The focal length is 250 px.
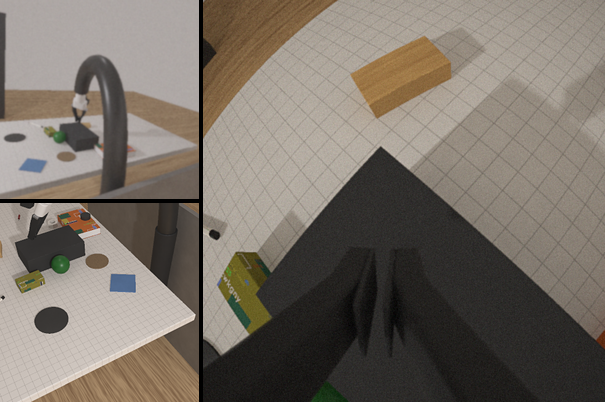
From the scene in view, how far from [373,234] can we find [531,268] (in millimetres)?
126

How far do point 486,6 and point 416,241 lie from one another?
28.8 cm

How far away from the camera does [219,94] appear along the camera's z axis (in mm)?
1239

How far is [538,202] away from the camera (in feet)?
0.595

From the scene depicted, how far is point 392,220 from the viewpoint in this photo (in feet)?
0.437

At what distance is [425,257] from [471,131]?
125 mm

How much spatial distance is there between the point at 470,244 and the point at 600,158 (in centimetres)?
16.3

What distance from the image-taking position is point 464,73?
0.702ft

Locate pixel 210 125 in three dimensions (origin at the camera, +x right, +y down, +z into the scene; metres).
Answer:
(-1.196, -0.466, 1.191)

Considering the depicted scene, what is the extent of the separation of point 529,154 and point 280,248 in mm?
238

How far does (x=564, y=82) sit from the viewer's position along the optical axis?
0.194 m

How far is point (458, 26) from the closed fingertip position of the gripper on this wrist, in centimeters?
26.4

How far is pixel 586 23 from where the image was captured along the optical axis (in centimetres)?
20.1

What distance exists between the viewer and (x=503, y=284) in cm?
11.6

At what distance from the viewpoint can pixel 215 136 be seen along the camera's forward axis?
0.874 feet

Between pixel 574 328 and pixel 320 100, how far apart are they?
0.284 meters

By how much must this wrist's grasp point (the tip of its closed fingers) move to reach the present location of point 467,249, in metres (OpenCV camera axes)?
(0.040, -0.005, 0.021)

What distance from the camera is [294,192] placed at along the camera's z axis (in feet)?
0.730

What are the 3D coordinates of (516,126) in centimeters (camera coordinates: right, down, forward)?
(9.7, -6.5, 19.6)

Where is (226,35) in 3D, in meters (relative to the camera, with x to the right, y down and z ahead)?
(-1.498, -1.384, 1.423)

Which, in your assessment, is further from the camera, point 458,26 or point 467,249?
point 458,26
